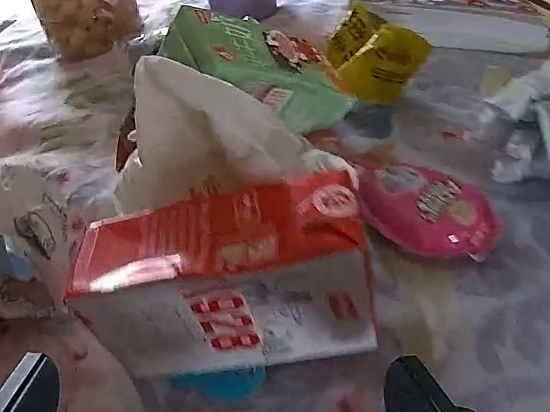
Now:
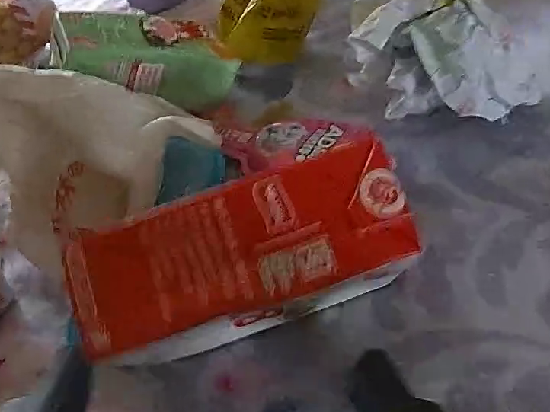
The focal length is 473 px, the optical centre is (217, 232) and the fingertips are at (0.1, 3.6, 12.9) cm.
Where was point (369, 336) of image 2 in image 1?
[472, 375]
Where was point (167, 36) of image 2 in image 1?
[289, 55]
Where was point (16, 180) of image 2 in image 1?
[148, 174]
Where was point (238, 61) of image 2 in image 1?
[354, 97]
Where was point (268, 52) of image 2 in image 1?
[376, 91]
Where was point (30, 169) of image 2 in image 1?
[175, 169]
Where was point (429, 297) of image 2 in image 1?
[523, 347]
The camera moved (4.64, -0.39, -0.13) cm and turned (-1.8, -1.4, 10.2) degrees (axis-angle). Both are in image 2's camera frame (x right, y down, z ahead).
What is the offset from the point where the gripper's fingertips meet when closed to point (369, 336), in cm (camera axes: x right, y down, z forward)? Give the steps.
Match in image 1: (472, 375)
Lens distortion: too large to triangulate
Depth: about 12.7 cm
Right of the camera: about 4.3 cm
Down from the camera: about 3.0 cm
Offset = (right, down, depth) - fingertips = (4.3, 3.0, 12.7) - (0.1, 3.6, 12.9) = (4.2, -0.6, -0.2) cm
Between the fingers? maybe
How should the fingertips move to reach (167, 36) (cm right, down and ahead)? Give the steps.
Match in image 1: (289, 55)
Lens distortion: noticeable, but triangulation still works here
Corrected for the turn = (289, 55) rotated by (1.8, 1.4, -10.2) degrees = (267, 26)
Disparity in x = 267 - 167 = 100 px
Pixels from centre = 267 - 217 = 50 px
Depth = (focal length * move right - pixels from centre * move ahead) / disparity = (473 * 4.64 - 50 * (-0.13)) / 100 = (2194.72 - (-6.5)) / 100 = 2201.22 / 100 = 22.0 cm
Right of the camera: about -2.5 cm
Down from the camera: about -9.8 cm
Offset = (right, down, depth) - fingertips = (-2.5, -9.8, 22.0) - (0.1, 3.6, 12.9) = (-2.6, -13.4, 9.1) cm
Between the fingers? no
